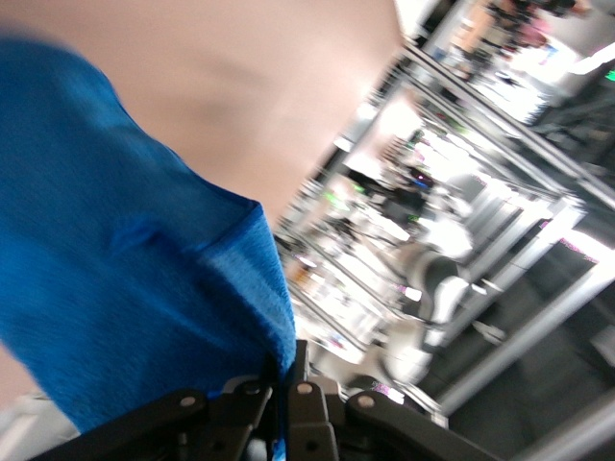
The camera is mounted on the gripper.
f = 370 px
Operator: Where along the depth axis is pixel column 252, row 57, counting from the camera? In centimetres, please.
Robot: ~67.1 cm
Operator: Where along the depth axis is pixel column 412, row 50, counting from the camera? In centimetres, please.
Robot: ~138.7 cm
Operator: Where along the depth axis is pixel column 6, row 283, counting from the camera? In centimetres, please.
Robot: ~15.8 cm
